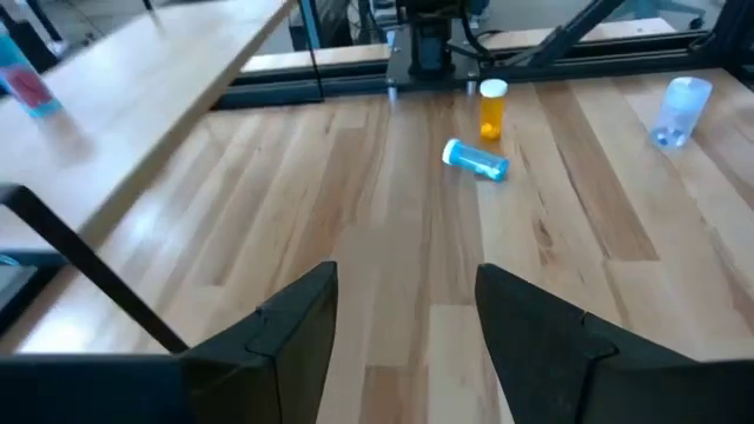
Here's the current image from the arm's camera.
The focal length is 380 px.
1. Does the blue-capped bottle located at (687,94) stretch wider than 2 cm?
Yes
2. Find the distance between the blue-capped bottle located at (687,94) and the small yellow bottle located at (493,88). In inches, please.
Best guess: 7 in.
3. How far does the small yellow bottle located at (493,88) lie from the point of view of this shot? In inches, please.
Roughly 15 in.
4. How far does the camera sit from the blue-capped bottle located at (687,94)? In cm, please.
Estimated at 34 cm.
